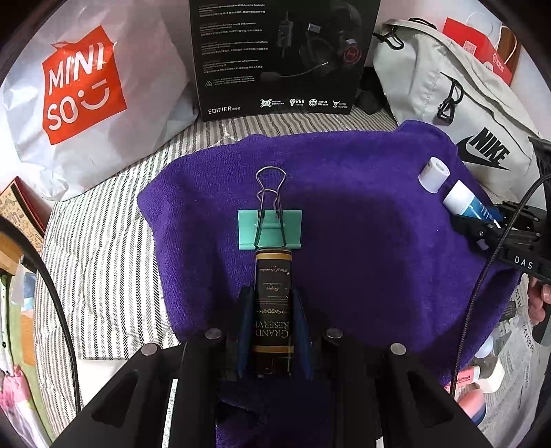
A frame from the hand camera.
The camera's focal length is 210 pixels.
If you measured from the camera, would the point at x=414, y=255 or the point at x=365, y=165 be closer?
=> Pretty sure it's the point at x=414, y=255.
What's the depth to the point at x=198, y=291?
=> The point at x=198, y=291 sits about 4.1 inches away.
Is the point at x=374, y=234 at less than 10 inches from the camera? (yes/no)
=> Yes
